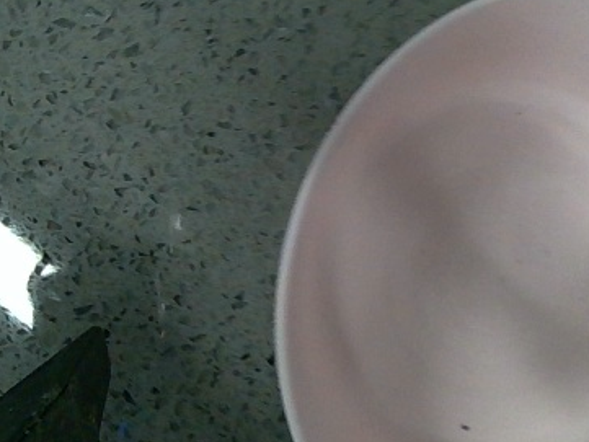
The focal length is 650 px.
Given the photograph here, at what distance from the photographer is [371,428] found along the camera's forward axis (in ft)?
0.478

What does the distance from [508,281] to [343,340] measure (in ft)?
0.140

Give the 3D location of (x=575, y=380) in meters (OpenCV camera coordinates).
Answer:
(0.068, 0.039, 0.157)

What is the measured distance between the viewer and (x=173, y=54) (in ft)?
0.467

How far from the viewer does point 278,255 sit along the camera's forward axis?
5.76 inches

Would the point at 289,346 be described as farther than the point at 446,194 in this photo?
No

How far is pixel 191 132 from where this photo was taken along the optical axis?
143mm

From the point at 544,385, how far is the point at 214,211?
0.293 feet

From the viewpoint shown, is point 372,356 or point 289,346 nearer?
point 289,346

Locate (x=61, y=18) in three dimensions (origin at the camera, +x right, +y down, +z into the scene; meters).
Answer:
(-0.050, -0.043, 0.139)

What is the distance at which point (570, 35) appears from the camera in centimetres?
12.4

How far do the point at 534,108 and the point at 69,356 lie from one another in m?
0.116

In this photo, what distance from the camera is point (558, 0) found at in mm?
109

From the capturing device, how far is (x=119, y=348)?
143mm

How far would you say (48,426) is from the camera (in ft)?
0.268

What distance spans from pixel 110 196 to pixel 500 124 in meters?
0.091

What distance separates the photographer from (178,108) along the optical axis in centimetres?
14.3

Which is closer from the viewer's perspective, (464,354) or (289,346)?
(289,346)

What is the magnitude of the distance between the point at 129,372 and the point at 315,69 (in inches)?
3.10

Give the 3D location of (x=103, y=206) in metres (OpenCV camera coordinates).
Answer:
(-0.041, -0.003, 0.141)
